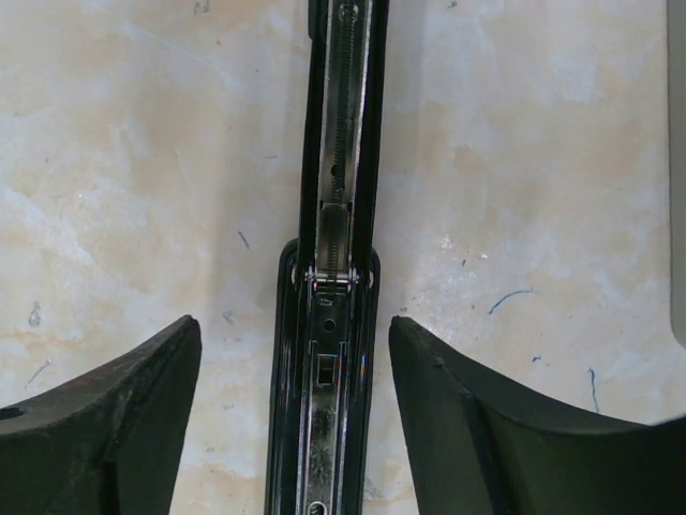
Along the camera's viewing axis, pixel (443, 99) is 168 millimeters out.
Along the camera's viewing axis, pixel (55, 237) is 171 millimeters out.
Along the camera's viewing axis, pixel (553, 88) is 169 millimeters out.
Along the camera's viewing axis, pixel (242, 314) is 180 millimeters out.
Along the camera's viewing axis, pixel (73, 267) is 173 millimeters out.
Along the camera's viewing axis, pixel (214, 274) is 176 millimeters out.
